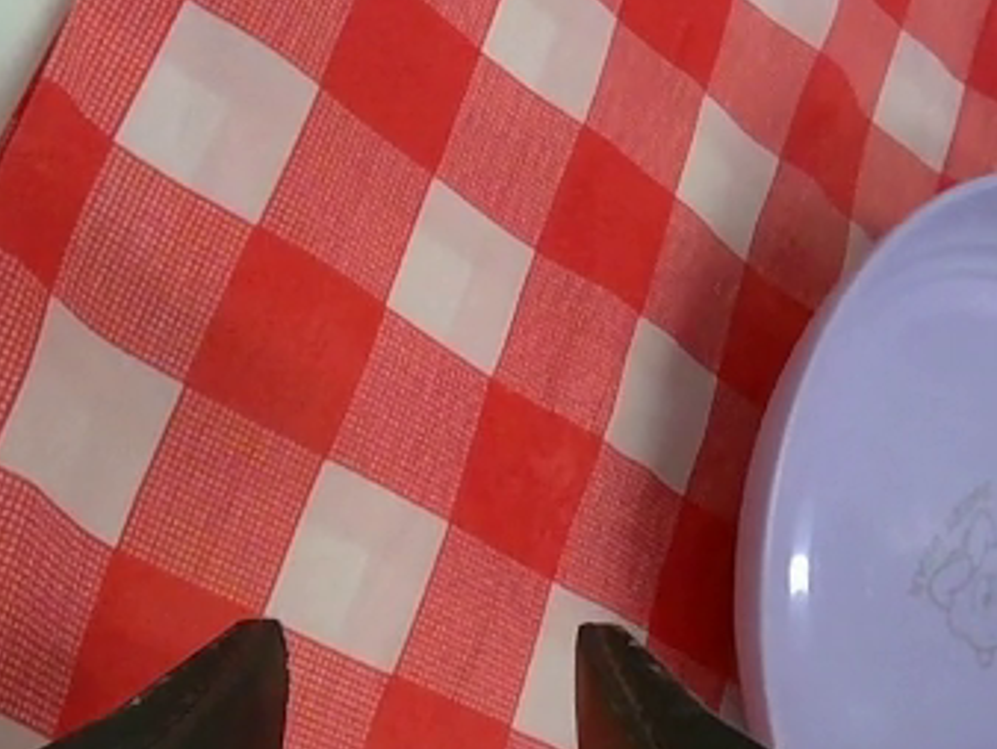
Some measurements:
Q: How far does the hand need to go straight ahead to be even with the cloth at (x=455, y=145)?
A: ~5.0 in.
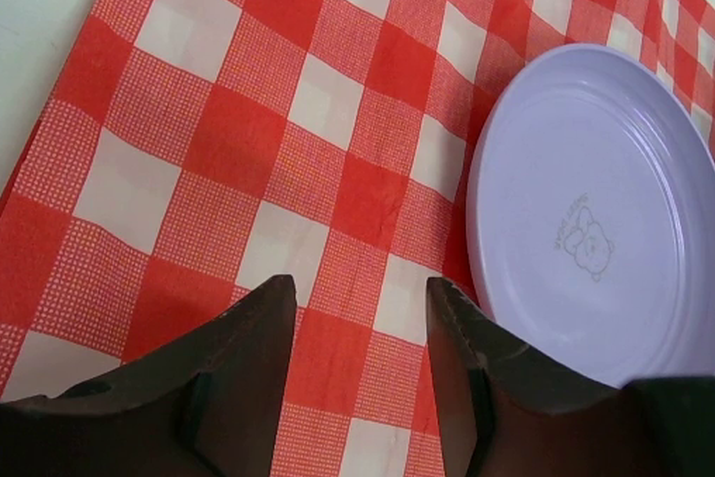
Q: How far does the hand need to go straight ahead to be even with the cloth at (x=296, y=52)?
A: ~4.2 in.
